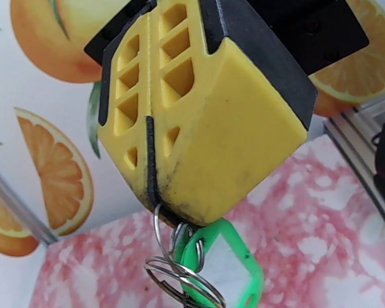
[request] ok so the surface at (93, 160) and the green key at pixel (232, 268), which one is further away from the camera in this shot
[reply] the surface at (93, 160)
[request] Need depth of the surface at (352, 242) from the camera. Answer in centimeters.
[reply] Approximately 43.2cm.
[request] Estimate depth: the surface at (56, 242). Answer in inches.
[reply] I'd say 32.3in.
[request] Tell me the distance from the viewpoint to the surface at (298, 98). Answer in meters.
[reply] I'd say 0.092m.
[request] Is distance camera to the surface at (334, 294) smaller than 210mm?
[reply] No
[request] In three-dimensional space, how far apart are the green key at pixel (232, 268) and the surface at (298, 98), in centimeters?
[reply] About 5.0cm apart.
